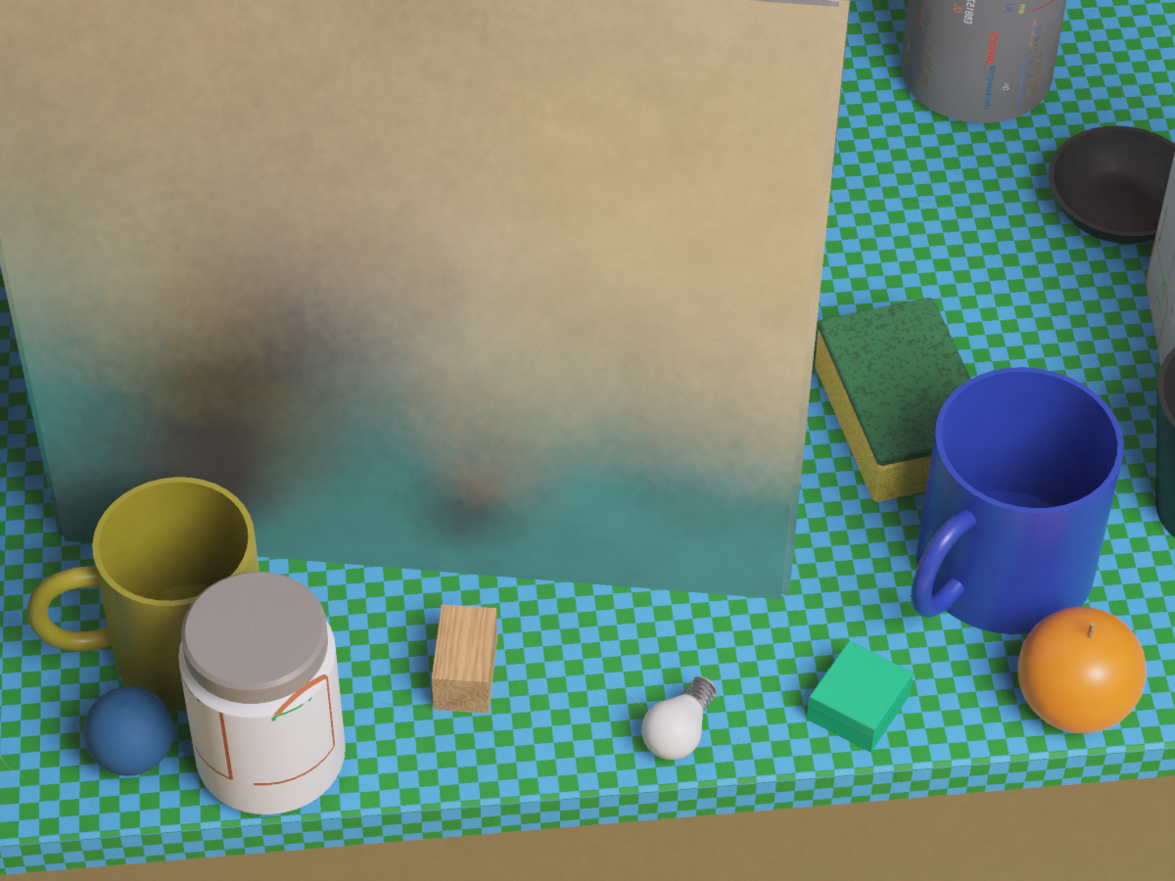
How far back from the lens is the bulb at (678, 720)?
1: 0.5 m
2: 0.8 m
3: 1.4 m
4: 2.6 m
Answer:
3
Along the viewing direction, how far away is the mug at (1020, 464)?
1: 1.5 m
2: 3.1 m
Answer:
1
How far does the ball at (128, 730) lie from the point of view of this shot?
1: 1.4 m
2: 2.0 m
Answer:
1
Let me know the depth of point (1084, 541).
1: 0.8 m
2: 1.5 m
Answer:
2
